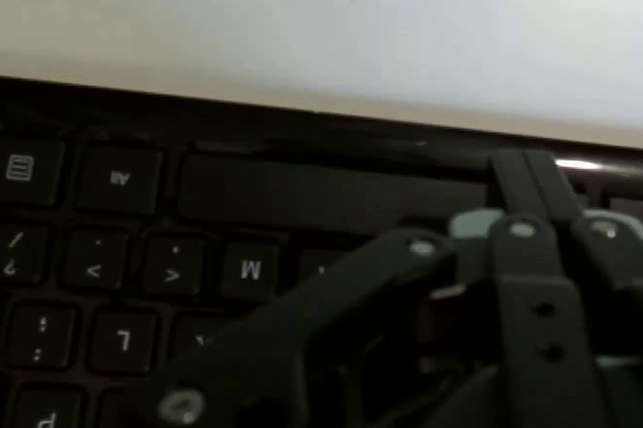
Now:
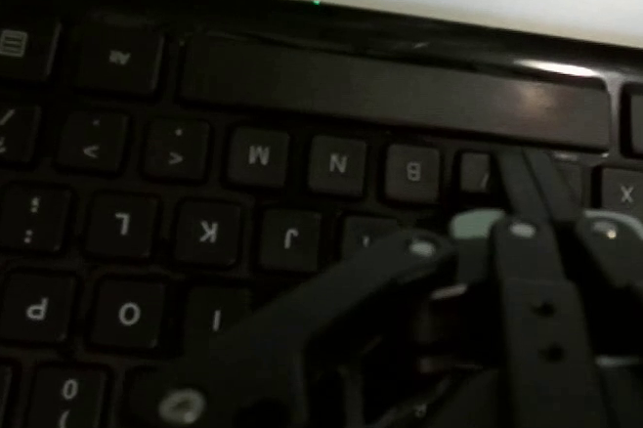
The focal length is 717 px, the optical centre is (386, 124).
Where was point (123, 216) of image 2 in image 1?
[124, 333]
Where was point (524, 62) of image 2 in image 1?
hidden
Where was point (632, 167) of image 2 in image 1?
hidden
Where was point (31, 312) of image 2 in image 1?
[42, 425]
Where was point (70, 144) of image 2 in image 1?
[75, 264]
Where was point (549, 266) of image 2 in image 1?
on the gripper
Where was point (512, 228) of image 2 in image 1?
on the gripper
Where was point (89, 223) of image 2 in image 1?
[93, 340]
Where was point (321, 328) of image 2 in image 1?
on the gripper
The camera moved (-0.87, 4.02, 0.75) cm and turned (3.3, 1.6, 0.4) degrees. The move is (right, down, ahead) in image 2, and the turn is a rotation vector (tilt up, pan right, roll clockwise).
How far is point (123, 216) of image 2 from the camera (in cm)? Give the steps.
Match in image 1: (124, 333)
Lens distortion: small
Without the rotation = (124, 333) rotated by (-3.3, -1.6, -0.4) degrees = (97, 383)
Disparity in y = 383 − 216 = 167 px
Pixels from centre = 383 − 124 = 259 px
Depth = (focal length × move down − pixels from centre × move ahead) / disparity = (717 × 4.02 − 259 × 0.75) / 167 = (2882.34 − 194.25) / 167 = 2688.09 / 167 = 16.1 cm
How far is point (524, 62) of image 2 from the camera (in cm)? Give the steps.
Match in image 1: hidden, so can't triangulate
Depth ≈ 19.2 cm
